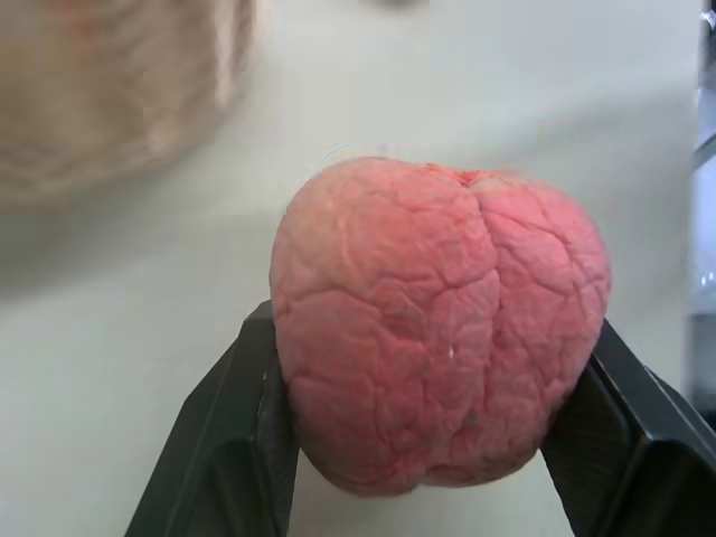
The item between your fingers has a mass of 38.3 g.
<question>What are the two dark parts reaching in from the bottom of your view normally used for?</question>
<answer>They are gripper fingers, used for grasping and holding objects.</answer>
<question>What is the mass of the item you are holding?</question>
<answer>38.3 g</answer>
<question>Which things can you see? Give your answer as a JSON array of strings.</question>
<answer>["wrinkled pink peach-like object", "black gripper fingers", "pale surface", "blurry tan object"]</answer>
<question>From the camera, how far is the peach located at (436, 324)? No need to be exact.</question>
<answer>That's 6 cm.</answer>
<question>What's the camera depth reading for the point at (213, 389)? No need to be exact.</question>
<answer>I'd say 6 cm.</answer>
<question>From this vantage point, how far off is the point at (594, 298)? No need to be exact.</question>
<answer>6 cm.</answer>
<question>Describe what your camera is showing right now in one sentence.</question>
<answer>A wrinkled pink, peach-like object with a cleft is held between two black gripper fingers above a pale surface, with a blurry tan object at the upper left.</answer>
